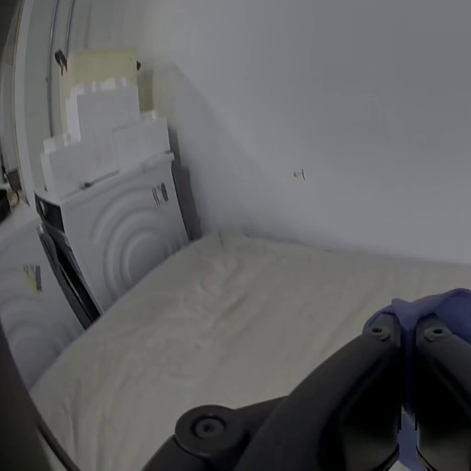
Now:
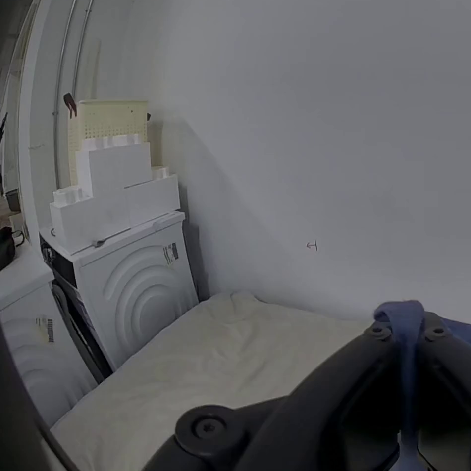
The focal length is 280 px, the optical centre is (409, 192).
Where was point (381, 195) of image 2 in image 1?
[367, 114]
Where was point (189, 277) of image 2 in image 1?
[179, 217]
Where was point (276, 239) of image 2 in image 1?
[263, 170]
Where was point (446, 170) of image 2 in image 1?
[435, 85]
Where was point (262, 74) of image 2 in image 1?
[247, 6]
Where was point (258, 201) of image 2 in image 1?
[244, 133]
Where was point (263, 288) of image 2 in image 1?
[253, 225]
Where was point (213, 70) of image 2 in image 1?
[200, 10]
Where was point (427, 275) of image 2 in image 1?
[418, 200]
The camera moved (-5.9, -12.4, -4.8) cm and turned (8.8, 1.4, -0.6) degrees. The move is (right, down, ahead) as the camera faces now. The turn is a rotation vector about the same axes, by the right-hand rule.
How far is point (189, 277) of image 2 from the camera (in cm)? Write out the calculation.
In image 1: (179, 217)
Lens distortion: too large to triangulate
Depth by eye ≈ 96.5 cm
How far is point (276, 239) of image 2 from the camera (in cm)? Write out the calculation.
In image 1: (263, 170)
Lens distortion: too large to triangulate
Depth by eye ≈ 102.9 cm
